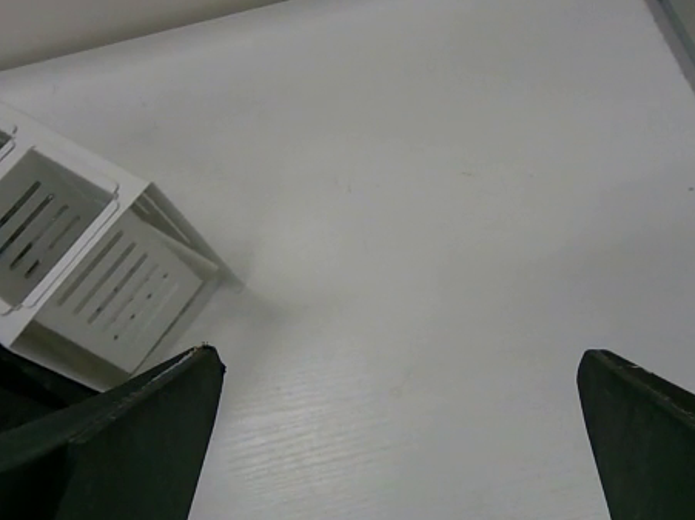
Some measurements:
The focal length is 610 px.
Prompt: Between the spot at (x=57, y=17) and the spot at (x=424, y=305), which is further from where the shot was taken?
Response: The spot at (x=57, y=17)

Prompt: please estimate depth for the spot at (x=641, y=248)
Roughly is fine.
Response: 15 inches

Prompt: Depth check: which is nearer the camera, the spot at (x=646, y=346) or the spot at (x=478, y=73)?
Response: The spot at (x=646, y=346)

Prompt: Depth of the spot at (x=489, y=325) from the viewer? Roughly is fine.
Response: 15 inches

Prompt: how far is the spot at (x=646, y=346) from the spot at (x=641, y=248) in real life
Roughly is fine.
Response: 3 inches

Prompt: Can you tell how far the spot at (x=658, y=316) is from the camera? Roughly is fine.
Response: 14 inches

